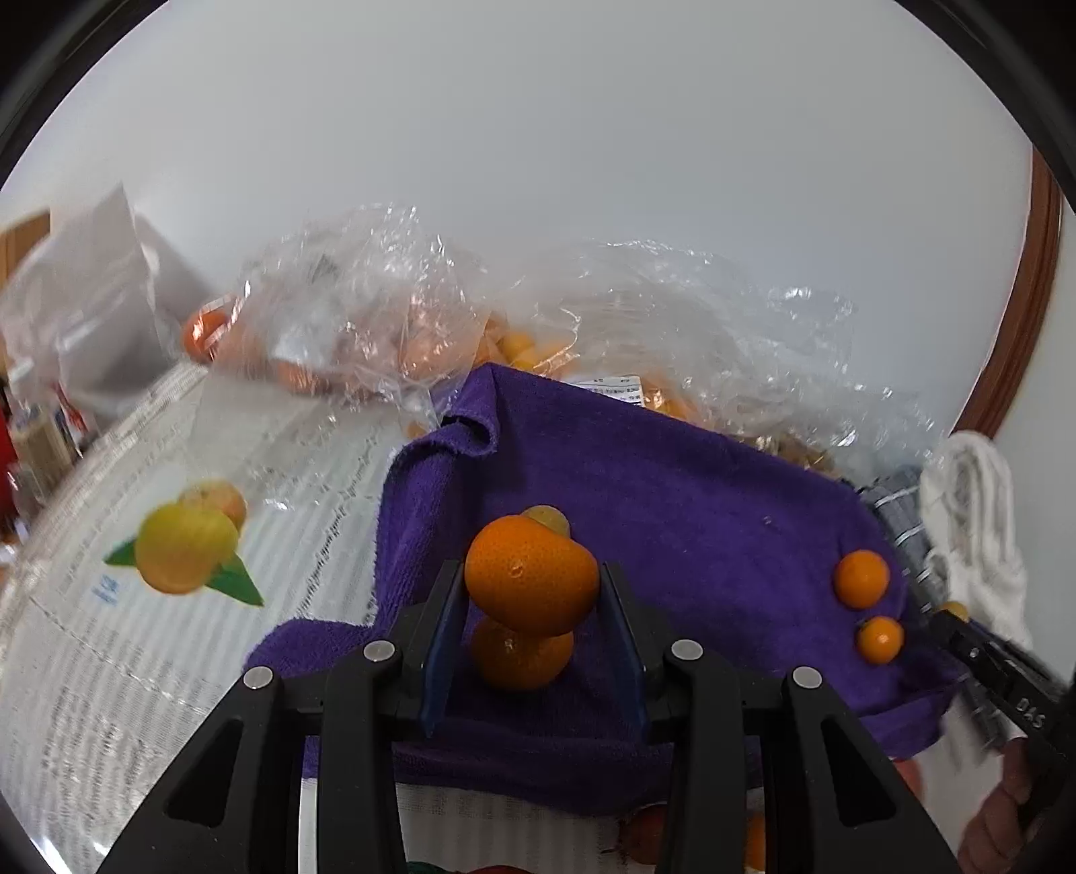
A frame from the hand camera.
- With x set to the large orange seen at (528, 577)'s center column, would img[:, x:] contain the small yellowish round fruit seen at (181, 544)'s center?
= no
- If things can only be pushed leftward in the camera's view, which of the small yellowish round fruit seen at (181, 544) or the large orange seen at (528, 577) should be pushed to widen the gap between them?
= the small yellowish round fruit
